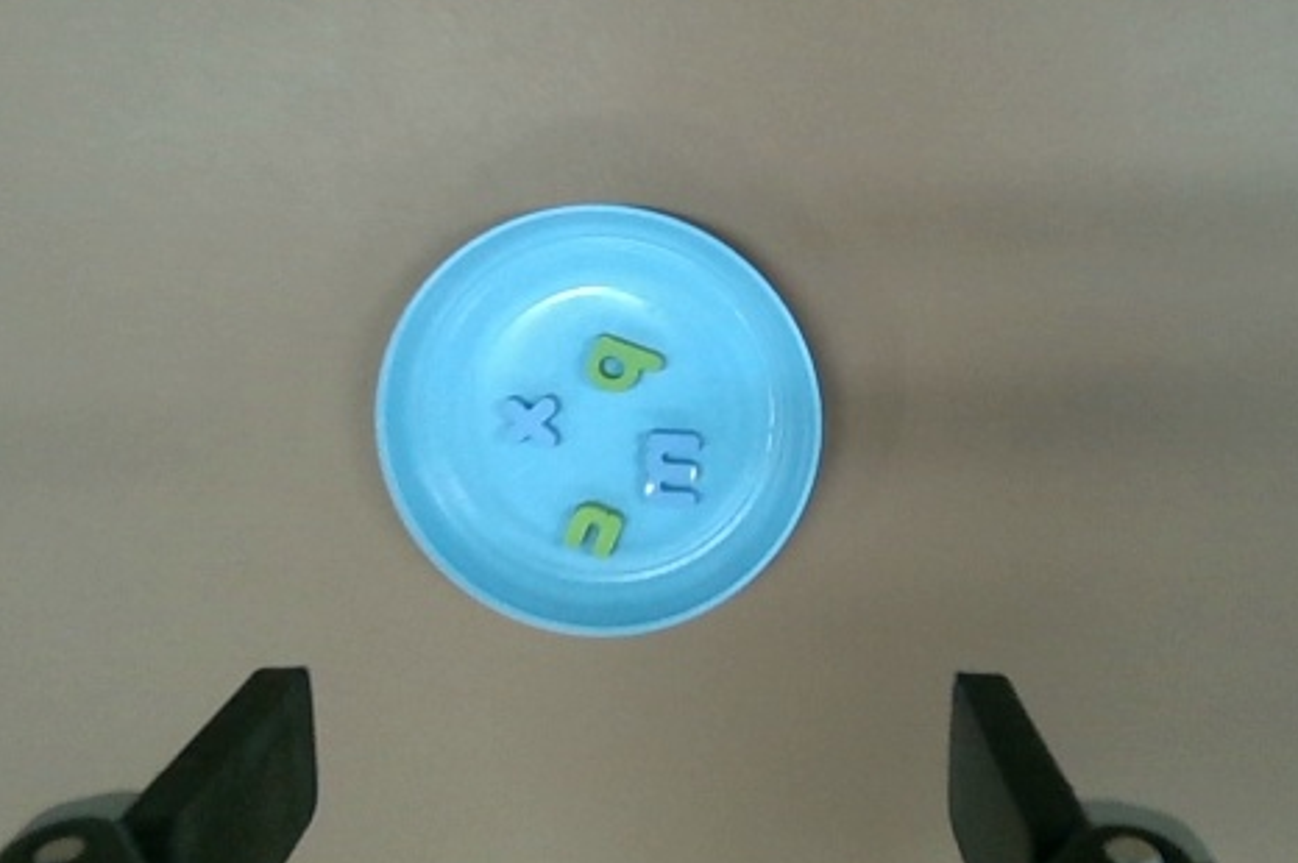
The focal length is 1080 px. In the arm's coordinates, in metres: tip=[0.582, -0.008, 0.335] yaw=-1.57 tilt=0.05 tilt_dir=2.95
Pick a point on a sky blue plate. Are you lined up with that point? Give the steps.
Sky blue plate: pixel (438, 480)
Where the gripper would land: (684, 361)
Offset right in the picture ≈ -0.116 m
Offset up in the picture ≈ -0.053 m
Picture right, in the arm's axes = (cos(yaw), sin(yaw)) = (cos(-1.57), sin(-1.57)) = (0.001, -1.000)
Picture up, in the arm's axes = (-sin(yaw), cos(yaw)) = (1.000, 0.001)
Move = offset right * picture right + offset up * picture up = -0.116 * (0.001, -1.000) + (-0.053) * (1.000, 0.001) = (-0.053, 0.116) m
New position = tip + move = (0.582, -0.008) + (-0.053, 0.116) = (0.529, 0.108) m
Distance to move = sqrt((-0.053)^2 + 0.116^2) = 0.128 m
Lined up (within 0.02 m)? 0.128 >= 0.02, so no
